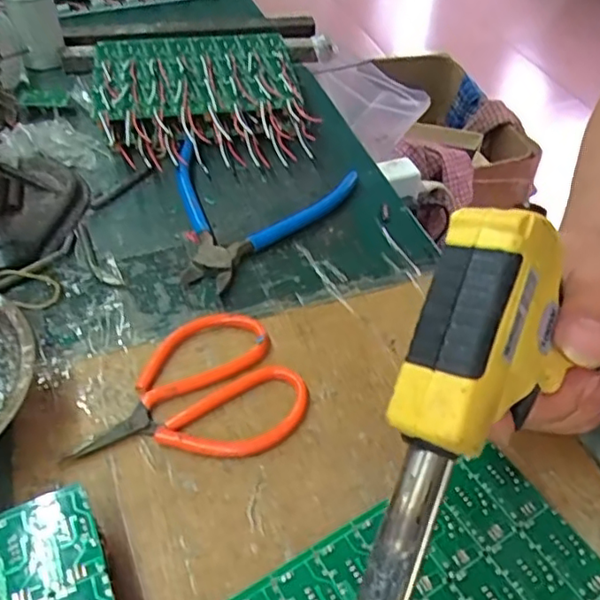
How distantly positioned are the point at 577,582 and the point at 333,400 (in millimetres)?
132

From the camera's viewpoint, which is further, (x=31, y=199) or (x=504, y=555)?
(x=31, y=199)

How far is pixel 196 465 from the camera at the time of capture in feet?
0.93

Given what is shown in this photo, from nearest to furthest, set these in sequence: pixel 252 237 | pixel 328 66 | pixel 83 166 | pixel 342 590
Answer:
pixel 342 590, pixel 252 237, pixel 83 166, pixel 328 66

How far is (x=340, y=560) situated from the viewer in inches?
9.54

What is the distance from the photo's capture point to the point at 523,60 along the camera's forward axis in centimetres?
244.7

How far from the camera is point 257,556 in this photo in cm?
25.7

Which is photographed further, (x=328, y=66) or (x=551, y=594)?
(x=328, y=66)

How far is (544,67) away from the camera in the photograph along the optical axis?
7.984 ft

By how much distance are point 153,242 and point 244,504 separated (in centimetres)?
18.8

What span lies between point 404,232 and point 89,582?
27.7 centimetres

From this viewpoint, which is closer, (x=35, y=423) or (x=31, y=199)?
(x=35, y=423)

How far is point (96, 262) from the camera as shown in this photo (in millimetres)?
379

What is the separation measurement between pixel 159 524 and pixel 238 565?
1.55 inches

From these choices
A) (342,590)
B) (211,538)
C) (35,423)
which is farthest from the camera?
(35,423)

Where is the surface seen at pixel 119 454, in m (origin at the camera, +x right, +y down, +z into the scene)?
(-0.085, 0.073, 0.287)

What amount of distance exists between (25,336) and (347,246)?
19.9 centimetres

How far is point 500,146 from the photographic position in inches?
39.11

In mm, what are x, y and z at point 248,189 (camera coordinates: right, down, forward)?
(-36, -78, 428)

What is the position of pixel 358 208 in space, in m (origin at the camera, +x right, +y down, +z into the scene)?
(0.040, -0.063, 0.417)

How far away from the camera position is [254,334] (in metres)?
0.34

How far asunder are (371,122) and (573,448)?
0.41m

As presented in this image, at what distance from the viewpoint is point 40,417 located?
29.7 centimetres
